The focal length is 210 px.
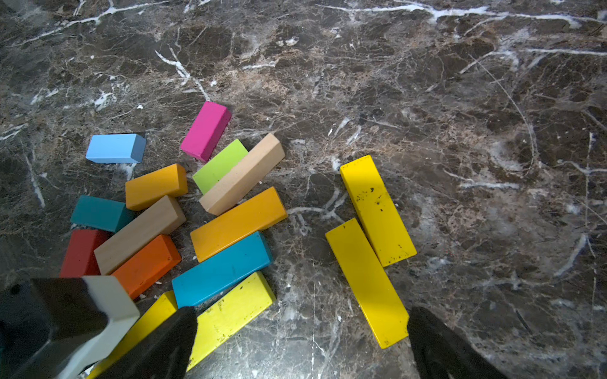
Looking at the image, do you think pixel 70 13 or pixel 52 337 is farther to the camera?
pixel 70 13

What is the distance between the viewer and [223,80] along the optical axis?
0.869 ft

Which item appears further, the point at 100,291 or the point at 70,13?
the point at 70,13

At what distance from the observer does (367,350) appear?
0.173 meters

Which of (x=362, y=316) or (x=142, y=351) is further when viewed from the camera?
(x=362, y=316)

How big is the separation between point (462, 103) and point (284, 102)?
18.4 centimetres

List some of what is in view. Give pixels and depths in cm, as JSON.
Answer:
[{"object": "blocks", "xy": [238, 223], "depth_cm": 20.1}, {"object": "marble tabletop", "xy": [460, 98], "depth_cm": 21.8}]

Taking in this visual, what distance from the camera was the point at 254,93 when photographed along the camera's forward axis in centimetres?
25.3

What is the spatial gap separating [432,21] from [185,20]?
326mm

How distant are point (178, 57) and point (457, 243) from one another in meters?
0.380

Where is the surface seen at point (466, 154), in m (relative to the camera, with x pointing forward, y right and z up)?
(0.202, 0.157, 0.035)

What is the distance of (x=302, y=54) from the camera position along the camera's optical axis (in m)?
0.259

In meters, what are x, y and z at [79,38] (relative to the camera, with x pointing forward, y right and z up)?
(0.328, -0.339, 0.225)

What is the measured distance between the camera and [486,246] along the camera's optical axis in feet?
0.589

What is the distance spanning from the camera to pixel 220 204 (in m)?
0.201

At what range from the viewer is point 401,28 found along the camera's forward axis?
0.821 ft

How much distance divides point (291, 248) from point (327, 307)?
57 mm

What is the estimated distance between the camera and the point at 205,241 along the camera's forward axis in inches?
7.94
